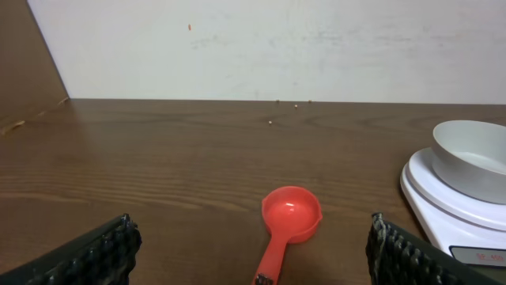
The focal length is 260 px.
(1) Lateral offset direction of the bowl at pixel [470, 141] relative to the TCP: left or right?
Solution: Right.
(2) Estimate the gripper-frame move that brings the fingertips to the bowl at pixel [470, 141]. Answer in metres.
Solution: The TCP reaches the bowl at pixel [470, 141] after a tool-frame translation of 0.281 m right, 0.072 m down and 0.229 m forward.
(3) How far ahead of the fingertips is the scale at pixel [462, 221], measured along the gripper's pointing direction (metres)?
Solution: Around 0.134 m to go.
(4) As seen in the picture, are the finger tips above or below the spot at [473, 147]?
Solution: The finger tips appear below the spot at [473, 147] in the picture.
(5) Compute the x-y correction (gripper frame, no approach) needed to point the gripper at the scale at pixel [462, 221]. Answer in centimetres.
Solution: It's 22.0 cm right and 12.0 cm down in the gripper's frame.
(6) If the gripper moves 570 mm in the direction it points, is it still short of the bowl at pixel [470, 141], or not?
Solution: No.
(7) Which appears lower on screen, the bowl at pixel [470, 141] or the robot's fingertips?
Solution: In the picture, the robot's fingertips appear lower than the bowl at pixel [470, 141].
